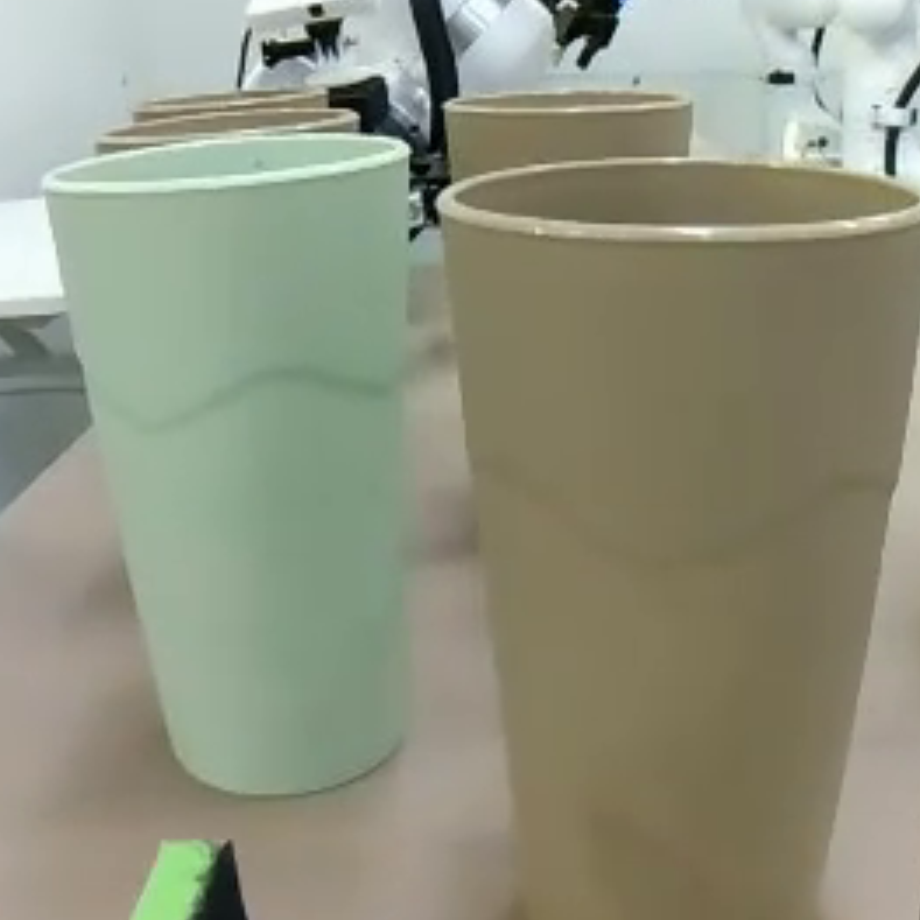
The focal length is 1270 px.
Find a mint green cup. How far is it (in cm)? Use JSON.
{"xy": [236, 271], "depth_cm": 26.3}
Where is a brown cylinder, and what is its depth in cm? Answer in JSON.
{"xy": [501, 131], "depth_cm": 40.0}
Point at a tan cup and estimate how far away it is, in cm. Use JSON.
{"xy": [687, 334], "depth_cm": 18.5}
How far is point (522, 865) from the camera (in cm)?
26.0
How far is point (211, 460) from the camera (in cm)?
28.2
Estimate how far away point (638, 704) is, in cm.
21.6
